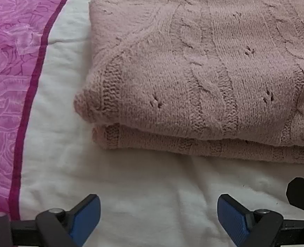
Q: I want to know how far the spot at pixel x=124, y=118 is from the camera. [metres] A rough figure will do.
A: Roughly 0.15 metres.
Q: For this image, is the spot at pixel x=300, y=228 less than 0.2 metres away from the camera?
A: Yes.
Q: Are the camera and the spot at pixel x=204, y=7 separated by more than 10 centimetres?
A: Yes.
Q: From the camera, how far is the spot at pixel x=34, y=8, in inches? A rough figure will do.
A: Roughly 12 inches.
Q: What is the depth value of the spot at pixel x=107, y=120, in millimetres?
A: Roughly 149 millimetres.
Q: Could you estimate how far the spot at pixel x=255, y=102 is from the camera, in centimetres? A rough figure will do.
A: Roughly 16 centimetres.
